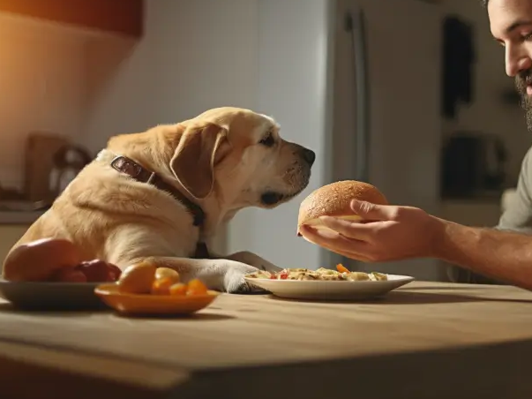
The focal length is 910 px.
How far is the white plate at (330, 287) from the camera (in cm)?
141.8
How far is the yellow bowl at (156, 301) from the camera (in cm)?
109.6
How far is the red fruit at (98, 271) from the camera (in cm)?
125.6
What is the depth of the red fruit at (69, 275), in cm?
121.5
